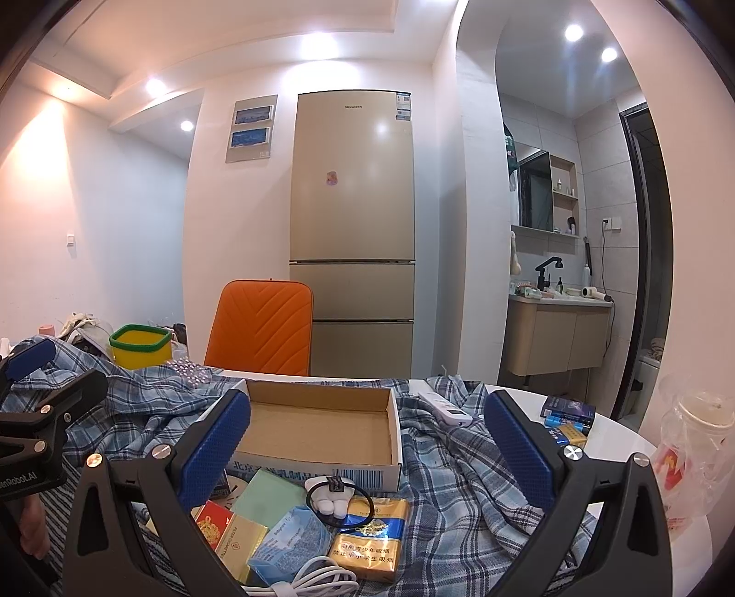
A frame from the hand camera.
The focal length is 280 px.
From the lens, pixel x=263, y=288 is about 0.76 meters away.
Relative to the camera, pixel x=217, y=253 sits at a depth of 1.61 meters.
The estimated distance from pixel x=315, y=508 to pixel x=377, y=234 is 1.04 meters.
Looking at pixel x=377, y=234 and pixel x=569, y=173, the one further back is pixel x=569, y=173.
Measured in 3D, the distance from pixel x=465, y=301 to pixel x=217, y=253 is 1.49 meters.
